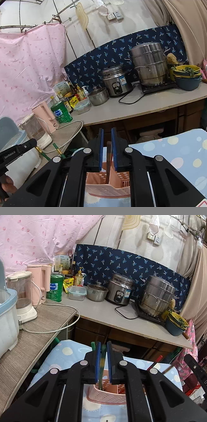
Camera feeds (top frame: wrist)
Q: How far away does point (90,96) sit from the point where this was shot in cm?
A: 87.1
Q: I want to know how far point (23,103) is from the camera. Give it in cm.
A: 60.8
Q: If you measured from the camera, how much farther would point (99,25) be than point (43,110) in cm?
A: 28.5
